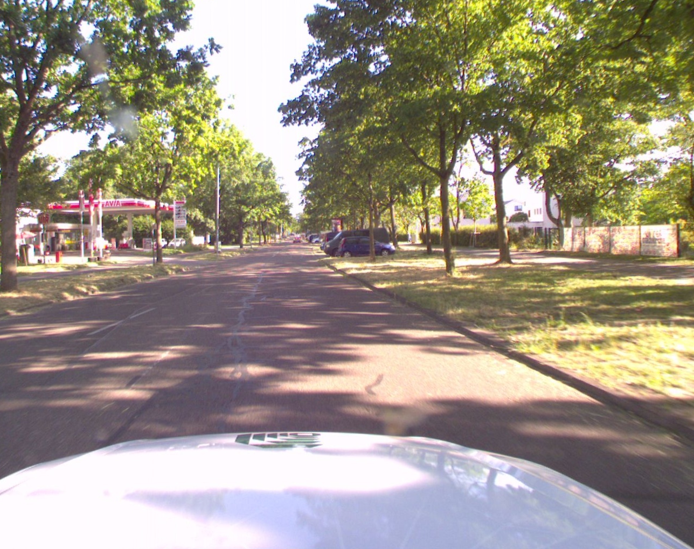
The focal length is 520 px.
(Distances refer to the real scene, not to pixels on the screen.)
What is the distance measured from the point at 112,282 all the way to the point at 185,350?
13.4 metres

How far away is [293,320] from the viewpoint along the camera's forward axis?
376 inches

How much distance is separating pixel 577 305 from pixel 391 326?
3.80m

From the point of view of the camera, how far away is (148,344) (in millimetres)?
7372

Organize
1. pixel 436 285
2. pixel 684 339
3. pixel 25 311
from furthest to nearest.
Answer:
pixel 436 285
pixel 25 311
pixel 684 339

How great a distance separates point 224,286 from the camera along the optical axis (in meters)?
16.5

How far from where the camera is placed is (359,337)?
807 centimetres

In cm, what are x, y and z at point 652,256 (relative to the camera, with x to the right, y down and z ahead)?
(1350, -93, 2603)

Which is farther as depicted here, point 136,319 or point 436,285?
point 436,285

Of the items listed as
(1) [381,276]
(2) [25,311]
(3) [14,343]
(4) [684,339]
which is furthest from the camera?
(1) [381,276]

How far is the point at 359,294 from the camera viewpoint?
14.1 meters

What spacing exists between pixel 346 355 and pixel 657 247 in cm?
2354

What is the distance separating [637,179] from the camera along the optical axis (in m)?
28.7

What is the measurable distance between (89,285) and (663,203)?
928 inches

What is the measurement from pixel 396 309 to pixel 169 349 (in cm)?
537

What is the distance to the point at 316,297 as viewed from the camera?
13.3 m

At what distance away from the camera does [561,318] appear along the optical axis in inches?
379

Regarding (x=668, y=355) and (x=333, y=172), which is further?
(x=333, y=172)

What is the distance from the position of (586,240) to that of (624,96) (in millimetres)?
18350

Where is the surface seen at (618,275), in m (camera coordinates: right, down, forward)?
(7.91, -0.03, 17.07)

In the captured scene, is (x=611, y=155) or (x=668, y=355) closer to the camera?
(x=668, y=355)

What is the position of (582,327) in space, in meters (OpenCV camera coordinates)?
(3.42, 0.75, 8.54)

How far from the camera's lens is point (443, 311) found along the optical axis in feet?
33.4
